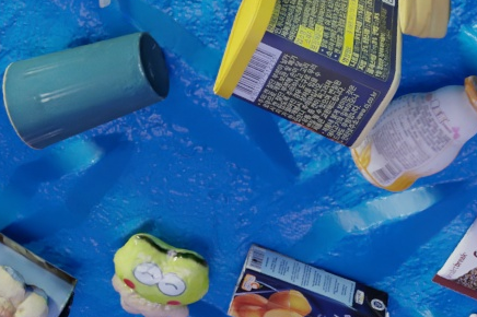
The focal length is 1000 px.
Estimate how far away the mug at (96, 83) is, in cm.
83.1
